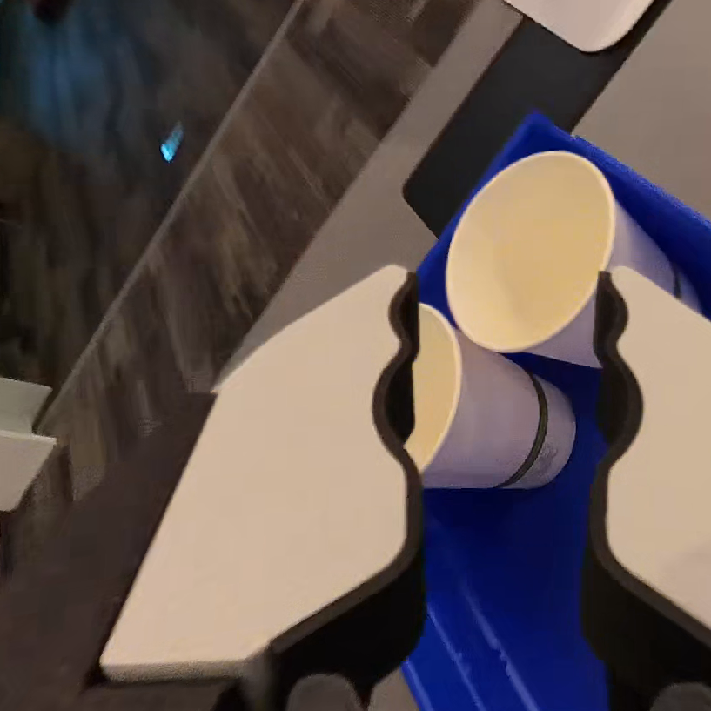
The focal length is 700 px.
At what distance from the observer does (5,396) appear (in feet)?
11.394

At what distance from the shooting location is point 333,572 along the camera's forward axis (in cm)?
7.4

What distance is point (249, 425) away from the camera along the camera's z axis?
9.4 centimetres

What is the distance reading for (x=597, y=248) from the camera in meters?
0.255

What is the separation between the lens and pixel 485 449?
12.45 inches

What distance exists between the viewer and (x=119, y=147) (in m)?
3.865
